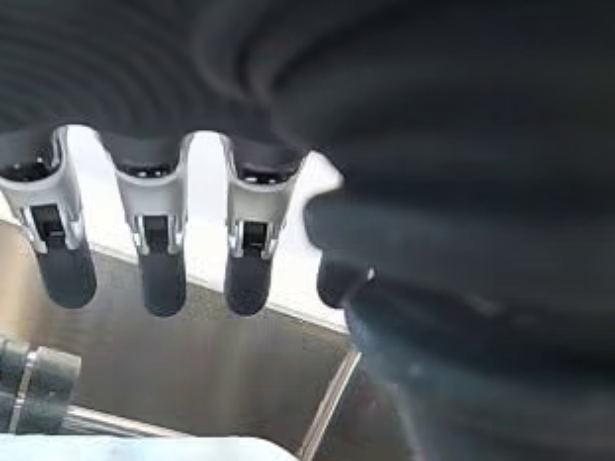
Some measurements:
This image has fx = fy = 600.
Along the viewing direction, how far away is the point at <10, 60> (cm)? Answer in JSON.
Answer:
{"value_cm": 7.4}
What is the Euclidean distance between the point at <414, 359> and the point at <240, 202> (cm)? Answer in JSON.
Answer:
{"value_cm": 10.4}
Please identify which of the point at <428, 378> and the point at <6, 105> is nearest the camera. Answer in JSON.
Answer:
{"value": "point at <428, 378>"}
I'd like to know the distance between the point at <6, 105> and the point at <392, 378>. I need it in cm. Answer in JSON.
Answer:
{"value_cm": 6.3}
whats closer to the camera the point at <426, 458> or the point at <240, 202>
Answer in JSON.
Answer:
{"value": "point at <426, 458>"}
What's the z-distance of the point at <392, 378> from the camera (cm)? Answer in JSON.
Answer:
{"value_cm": 6.7}
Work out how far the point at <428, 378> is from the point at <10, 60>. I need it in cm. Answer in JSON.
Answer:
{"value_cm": 6.1}
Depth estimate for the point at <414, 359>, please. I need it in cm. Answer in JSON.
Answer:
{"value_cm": 6.1}
